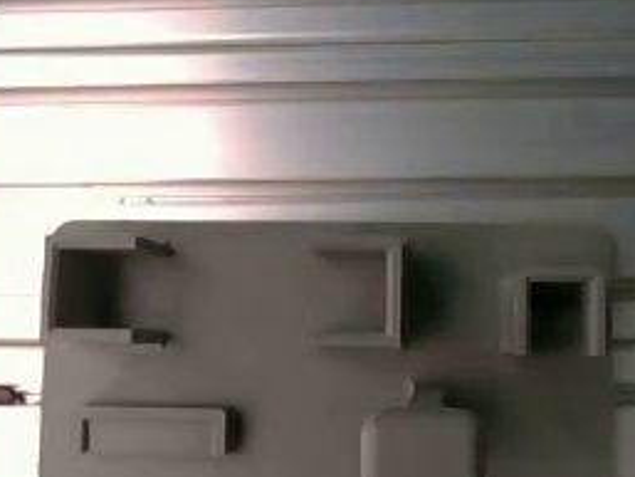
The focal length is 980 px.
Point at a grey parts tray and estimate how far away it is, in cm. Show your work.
Position in the image: (255, 381)
Endpoints: (43, 442), (611, 442)
Apparent size = 611 - 43 = 568 px
Actual size ≈ 21.6 cm
Distance from the camera = focal length × actual size / apparent size = 980 × 21.6 / 568 = 37.3 cm
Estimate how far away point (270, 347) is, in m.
0.373
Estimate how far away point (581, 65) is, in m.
0.388
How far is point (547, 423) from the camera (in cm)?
36.6
